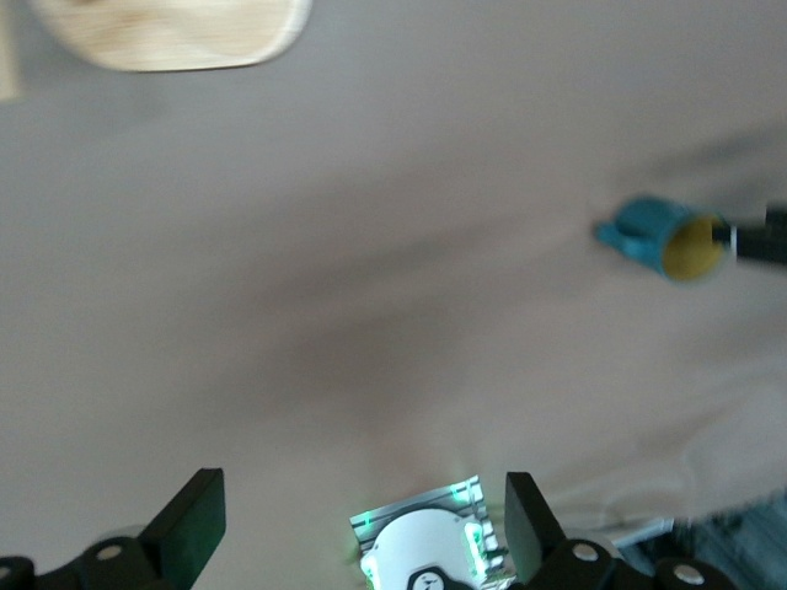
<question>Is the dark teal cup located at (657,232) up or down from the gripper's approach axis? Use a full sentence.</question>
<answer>For pointing at the dark teal cup located at (657,232), the required vertical shift in gripper coordinates is up.</answer>
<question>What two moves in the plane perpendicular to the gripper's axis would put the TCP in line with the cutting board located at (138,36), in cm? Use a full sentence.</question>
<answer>The in-plane displacement from the gripper axis to the cutting board located at (138,36) amounts to 21.5 cm left and 26.9 cm up.</answer>
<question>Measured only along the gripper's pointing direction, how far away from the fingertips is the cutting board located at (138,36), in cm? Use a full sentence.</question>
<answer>The cutting board located at (138,36) lies ahead of the gripper tips, along the gripper axis, by 26.9 cm.</answer>
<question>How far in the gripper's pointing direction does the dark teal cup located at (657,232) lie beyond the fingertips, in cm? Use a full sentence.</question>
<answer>Measured along the approach axis, the fingertips are short of the dark teal cup located at (657,232) by 33.3 cm.</answer>
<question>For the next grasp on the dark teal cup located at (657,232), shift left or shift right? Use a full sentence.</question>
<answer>In the photo, the dark teal cup located at (657,232) is found to the right of the gripper.</answer>
